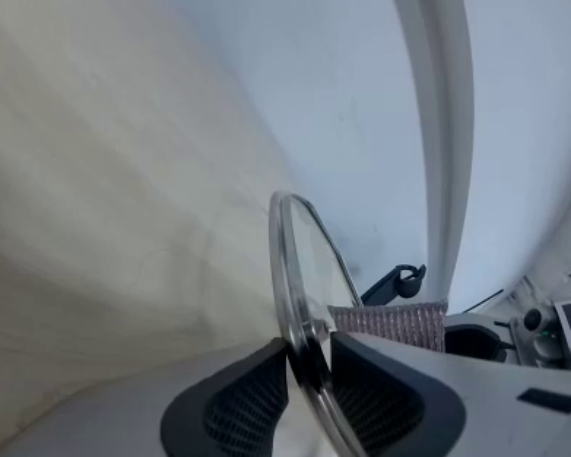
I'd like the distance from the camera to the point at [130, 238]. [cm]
It's 11.2 centimeters away.
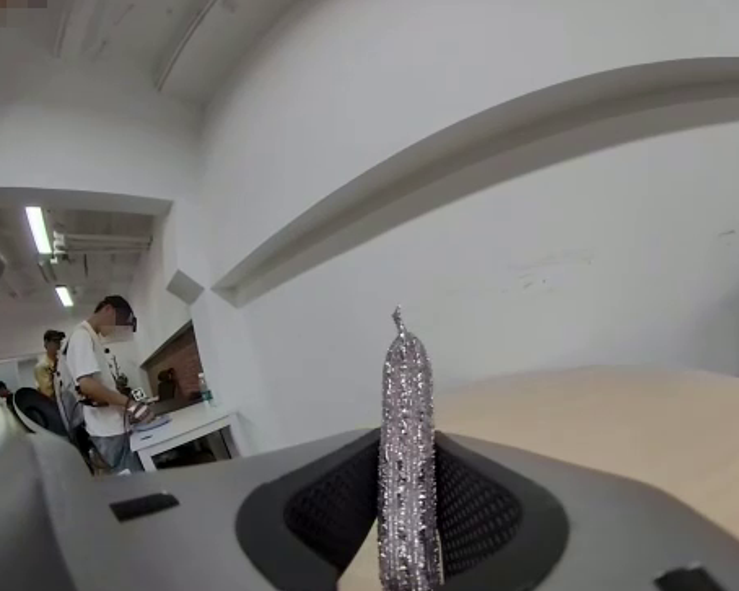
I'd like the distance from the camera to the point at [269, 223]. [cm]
It's 105.0 centimeters away.
